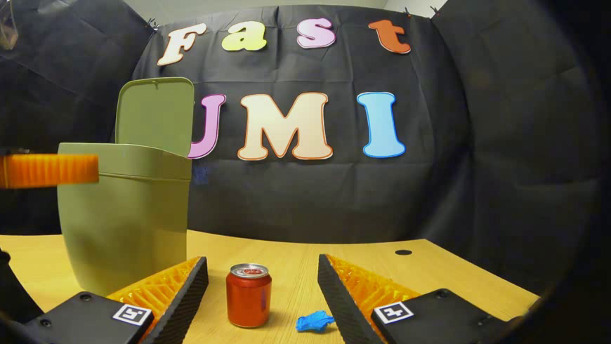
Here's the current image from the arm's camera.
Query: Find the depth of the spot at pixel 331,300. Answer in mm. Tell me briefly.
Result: That's 119 millimetres.
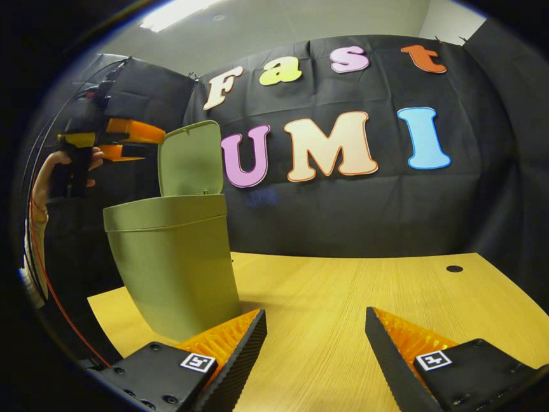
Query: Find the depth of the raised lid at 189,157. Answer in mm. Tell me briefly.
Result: That's 490 millimetres.
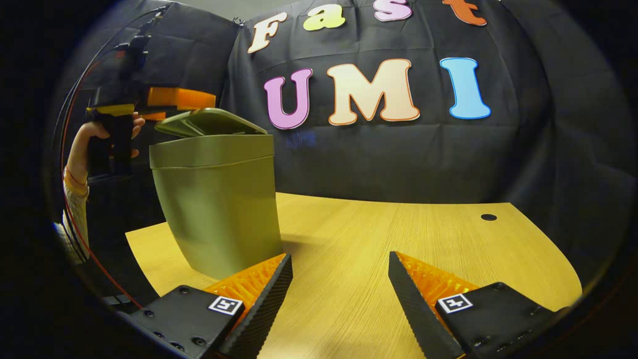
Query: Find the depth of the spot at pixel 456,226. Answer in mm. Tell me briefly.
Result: That's 483 millimetres.
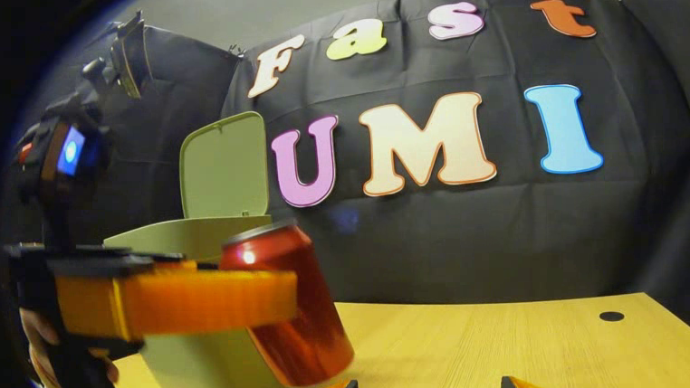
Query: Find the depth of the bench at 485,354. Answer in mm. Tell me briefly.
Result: That's 387 millimetres.
